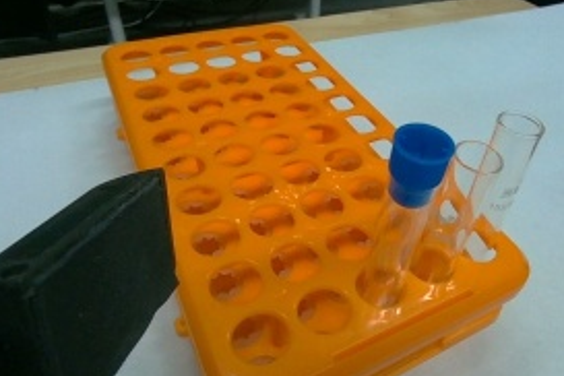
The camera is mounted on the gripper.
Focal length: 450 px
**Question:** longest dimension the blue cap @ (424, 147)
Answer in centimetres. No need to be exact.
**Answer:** 2

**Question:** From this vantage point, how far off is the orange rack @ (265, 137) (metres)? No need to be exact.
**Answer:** 0.22

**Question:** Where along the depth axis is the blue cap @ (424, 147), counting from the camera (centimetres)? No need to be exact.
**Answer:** 12

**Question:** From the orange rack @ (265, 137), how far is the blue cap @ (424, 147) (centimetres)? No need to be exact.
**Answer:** 12

